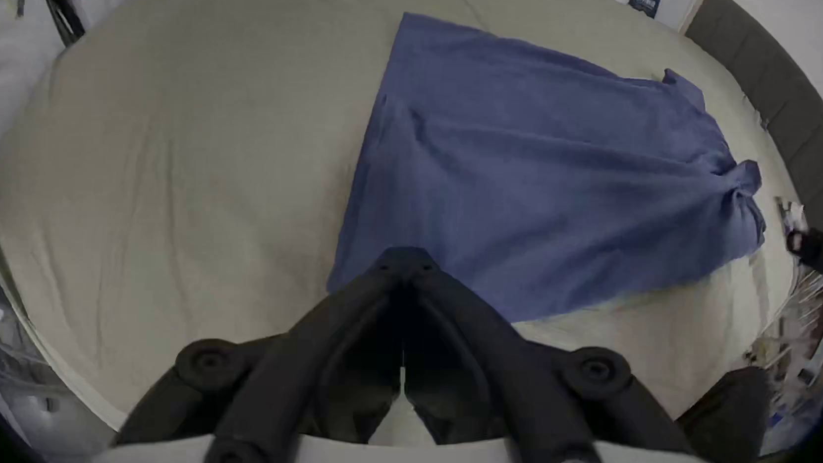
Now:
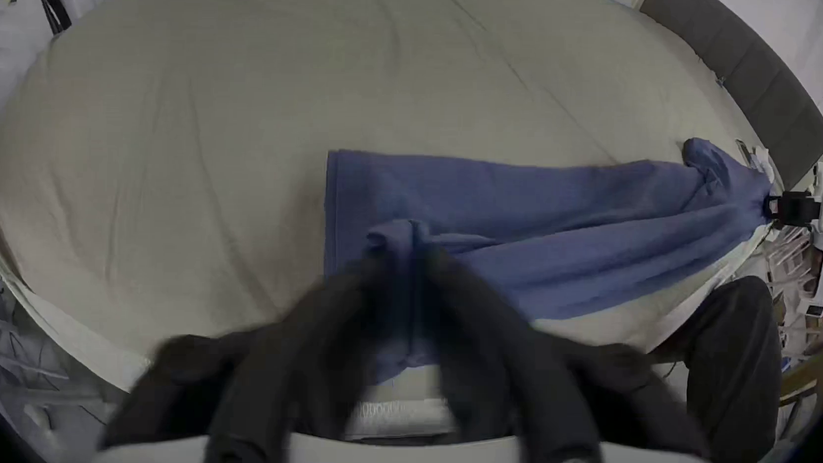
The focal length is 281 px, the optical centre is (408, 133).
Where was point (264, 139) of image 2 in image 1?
[249, 251]
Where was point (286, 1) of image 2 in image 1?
[294, 36]
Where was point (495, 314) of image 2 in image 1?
on the gripper
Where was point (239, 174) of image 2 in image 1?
[222, 293]
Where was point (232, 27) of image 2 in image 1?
[228, 71]
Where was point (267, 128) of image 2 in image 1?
[253, 235]
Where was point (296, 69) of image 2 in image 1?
[292, 147]
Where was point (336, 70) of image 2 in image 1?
[340, 151]
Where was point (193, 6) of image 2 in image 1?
[193, 35]
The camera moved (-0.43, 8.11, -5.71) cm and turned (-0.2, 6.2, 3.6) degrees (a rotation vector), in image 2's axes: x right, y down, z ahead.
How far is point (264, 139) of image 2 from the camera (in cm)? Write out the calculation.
Same point in image 1: (249, 251)
Lens distortion: too large to triangulate
Estimated depth: about 20.4 cm
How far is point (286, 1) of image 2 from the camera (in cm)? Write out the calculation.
Same point in image 1: (294, 36)
Lens distortion: too large to triangulate
Estimated depth: about 35.5 cm
